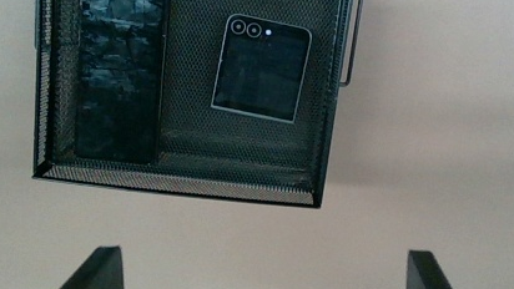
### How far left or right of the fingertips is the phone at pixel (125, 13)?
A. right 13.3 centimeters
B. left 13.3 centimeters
B

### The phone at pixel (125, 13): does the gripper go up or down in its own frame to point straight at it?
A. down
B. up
B

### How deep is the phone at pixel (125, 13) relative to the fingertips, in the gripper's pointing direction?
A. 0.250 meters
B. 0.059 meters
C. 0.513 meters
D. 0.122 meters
A

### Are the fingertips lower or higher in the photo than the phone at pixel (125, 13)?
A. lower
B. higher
A

